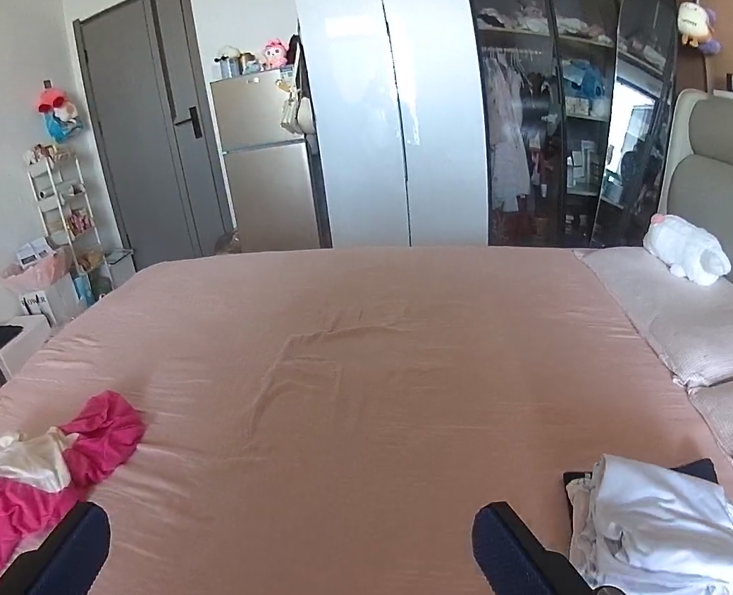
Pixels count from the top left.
Please determine whether point (128, 434) is closer to the camera than point (380, 226). Write 1 for yes and 0 for no.
1
Depth to the small fridge near (269, 190), please. (in m) Leave out the unit.
2.167
From the camera, how far is the pink bed near (365, 381)? (in m) Leave out the unit.
0.760
Between the wardrobe near (385, 77) and the grey door near (147, 121), which is at greater depth?
grey door
